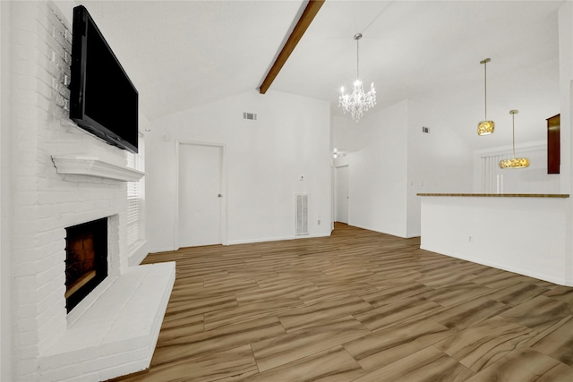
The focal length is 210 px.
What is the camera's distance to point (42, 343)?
1190 mm

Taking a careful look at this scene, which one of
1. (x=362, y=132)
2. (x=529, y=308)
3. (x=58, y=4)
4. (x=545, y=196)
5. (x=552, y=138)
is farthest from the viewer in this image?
(x=362, y=132)

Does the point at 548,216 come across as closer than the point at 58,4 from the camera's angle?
No

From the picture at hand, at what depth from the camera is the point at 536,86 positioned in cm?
453

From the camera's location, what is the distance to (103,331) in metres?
1.38

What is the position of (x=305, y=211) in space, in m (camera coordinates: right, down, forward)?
(0.47, 0.50, 5.22)

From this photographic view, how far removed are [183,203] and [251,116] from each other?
2.33m

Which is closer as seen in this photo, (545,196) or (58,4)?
(58,4)

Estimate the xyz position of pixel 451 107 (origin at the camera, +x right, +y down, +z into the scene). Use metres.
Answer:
(4.37, -2.20, 5.67)

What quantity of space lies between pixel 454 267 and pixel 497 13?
3677 millimetres

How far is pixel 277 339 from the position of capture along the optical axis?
1625 millimetres

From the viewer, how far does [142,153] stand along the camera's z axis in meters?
3.75

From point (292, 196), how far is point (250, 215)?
42.9 inches

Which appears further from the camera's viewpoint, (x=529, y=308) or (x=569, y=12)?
(x=569, y=12)

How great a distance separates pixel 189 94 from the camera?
11.9 feet

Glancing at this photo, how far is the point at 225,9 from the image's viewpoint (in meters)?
2.17

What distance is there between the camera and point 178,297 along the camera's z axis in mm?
2273

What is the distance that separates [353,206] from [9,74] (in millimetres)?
7144

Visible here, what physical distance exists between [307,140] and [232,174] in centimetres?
201

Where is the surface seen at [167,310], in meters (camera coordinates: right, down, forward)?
(-1.12, 1.13, 2.02)

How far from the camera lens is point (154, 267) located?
2.52 m

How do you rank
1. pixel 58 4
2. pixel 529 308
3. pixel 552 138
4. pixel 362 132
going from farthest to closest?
1. pixel 362 132
2. pixel 552 138
3. pixel 529 308
4. pixel 58 4

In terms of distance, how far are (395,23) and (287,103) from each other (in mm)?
2535
